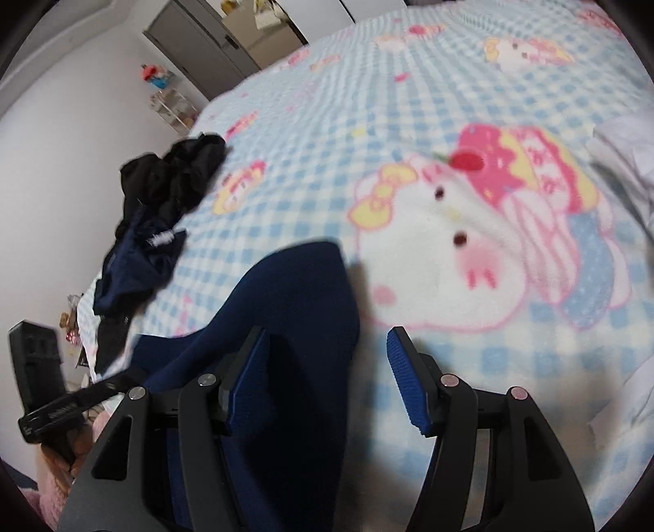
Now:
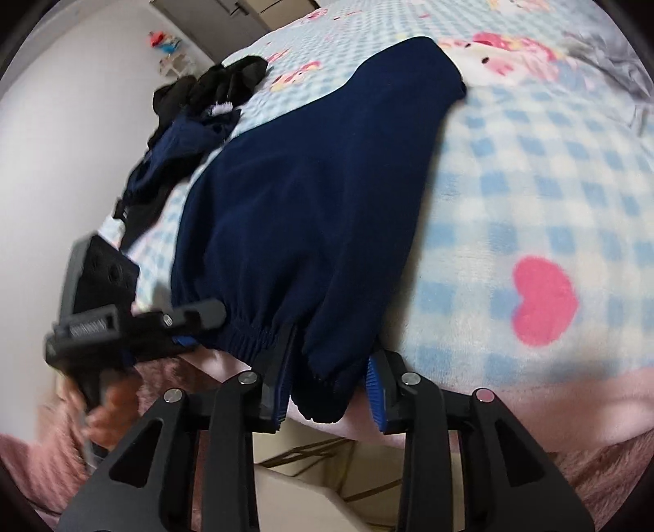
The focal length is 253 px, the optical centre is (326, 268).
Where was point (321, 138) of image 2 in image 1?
hidden
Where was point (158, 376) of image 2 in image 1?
hidden
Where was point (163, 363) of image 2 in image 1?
hidden
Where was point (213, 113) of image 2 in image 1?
[155, 243]
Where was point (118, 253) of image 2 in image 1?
moved
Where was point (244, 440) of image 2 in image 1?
on the gripper
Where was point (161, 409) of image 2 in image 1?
on the gripper
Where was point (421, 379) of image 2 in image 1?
on the gripper
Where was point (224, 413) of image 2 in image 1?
on the gripper
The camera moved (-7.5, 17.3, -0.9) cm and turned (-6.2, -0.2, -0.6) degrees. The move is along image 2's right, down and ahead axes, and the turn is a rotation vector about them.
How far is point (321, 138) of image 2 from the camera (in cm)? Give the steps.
In image 1: hidden, so can't triangulate
Estimated depth ≈ 16.6 cm
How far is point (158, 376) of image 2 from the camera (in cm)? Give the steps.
In image 1: hidden, so can't triangulate
Estimated depth ≈ 26.1 cm
